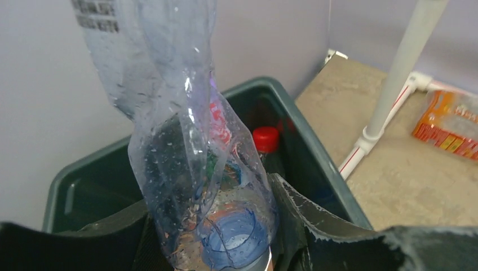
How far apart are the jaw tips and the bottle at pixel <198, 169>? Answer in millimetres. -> Around 63 millimetres.
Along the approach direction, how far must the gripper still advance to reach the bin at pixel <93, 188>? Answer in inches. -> Around 2.5 inches.
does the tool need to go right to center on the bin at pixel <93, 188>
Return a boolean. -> False
